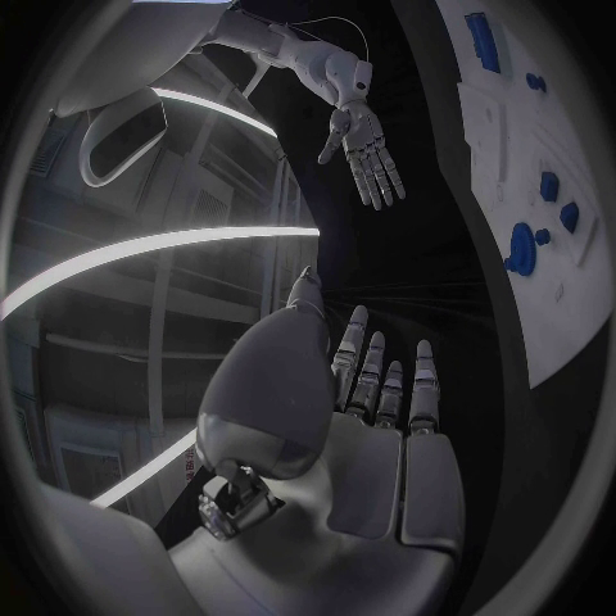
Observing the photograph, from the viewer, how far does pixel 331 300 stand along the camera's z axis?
1.441m

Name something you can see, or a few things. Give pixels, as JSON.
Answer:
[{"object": "board", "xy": [553, 193]}]
